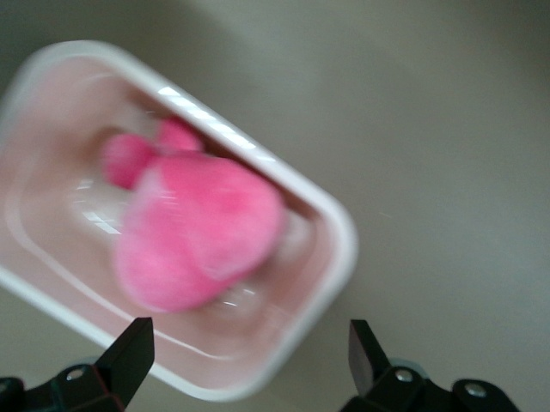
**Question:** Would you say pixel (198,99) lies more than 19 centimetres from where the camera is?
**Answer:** Yes

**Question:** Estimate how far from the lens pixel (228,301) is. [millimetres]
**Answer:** Roughly 451 millimetres

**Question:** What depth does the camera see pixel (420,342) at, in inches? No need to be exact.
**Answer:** Roughly 19 inches

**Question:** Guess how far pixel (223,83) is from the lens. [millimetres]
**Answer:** Roughly 415 millimetres

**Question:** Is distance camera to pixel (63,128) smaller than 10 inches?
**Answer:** No

